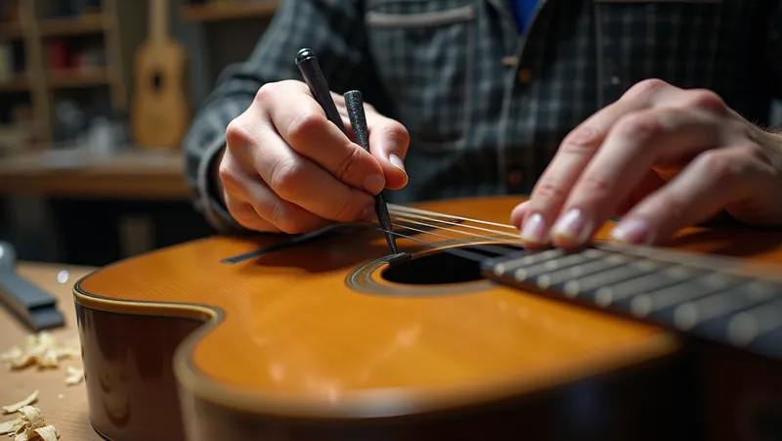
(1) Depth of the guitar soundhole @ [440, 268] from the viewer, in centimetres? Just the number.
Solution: 69.3
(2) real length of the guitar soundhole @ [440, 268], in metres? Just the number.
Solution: 0.090
